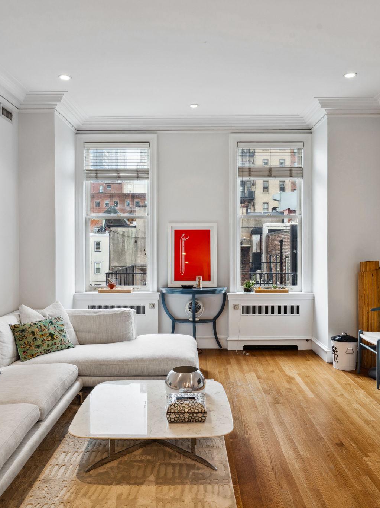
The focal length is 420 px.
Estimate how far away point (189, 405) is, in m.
2.47
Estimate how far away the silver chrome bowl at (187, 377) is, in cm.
288.1
